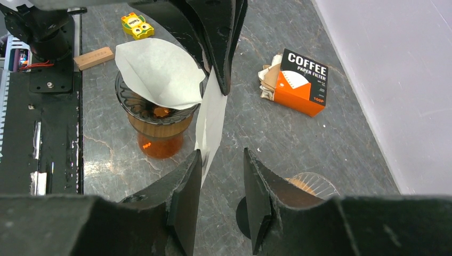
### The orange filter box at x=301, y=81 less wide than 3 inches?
no

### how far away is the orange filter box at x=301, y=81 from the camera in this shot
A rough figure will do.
56 centimetres

